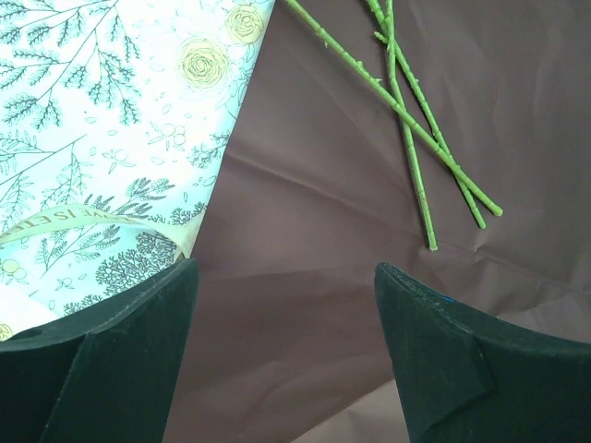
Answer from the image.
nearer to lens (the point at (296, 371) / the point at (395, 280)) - the point at (395, 280)
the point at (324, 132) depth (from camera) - 273 mm
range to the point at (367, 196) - 288 mm
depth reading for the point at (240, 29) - 252 mm
